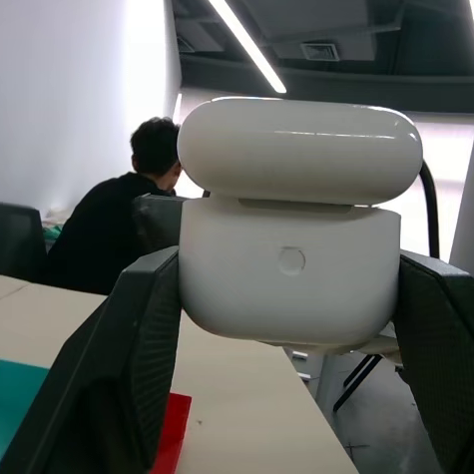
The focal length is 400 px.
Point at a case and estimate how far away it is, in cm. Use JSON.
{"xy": [290, 256], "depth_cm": 8.8}
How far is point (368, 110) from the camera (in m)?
0.080
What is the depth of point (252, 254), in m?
0.088
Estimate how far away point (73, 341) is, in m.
0.064
